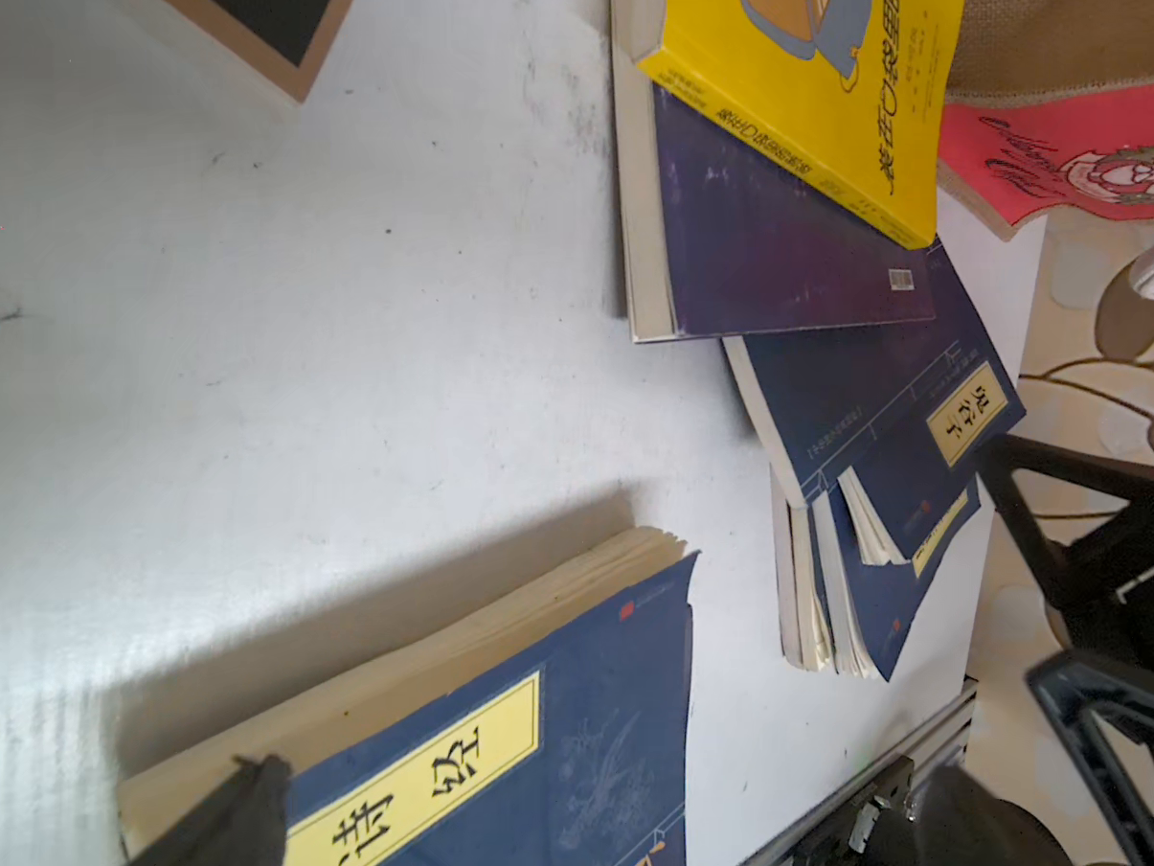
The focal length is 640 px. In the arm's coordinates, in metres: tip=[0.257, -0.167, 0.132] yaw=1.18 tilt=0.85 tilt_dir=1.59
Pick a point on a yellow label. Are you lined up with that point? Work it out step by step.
Yellow label: pixel (416, 800)
Where the gripper would land, going straight down: (294, 581)
Offset right in the image ≈ 0.018 m
Offset up in the image ≈ -0.059 m
Image right, in the arm's axes = (cos(yaw), sin(yaw)) = (cos(1.18), sin(1.18)) = (0.381, 0.925)
Image up, in the arm's axes = (-sin(yaw), cos(yaw)) = (-0.925, 0.381)
Move = offset right × image right + offset up × image up = 0.018 × (0.381, 0.925) + (-0.059) × (-0.925, 0.381) = (0.061, -0.006) m
Target = tip + move = (0.257, -0.167) + (0.061, -0.006) = (0.318, -0.173) m
Length of the move = √(0.061² + (-0.006)²) = 0.061 m
Lined up (within 0.02 m)? 0.061 ≥ 0.02, so no
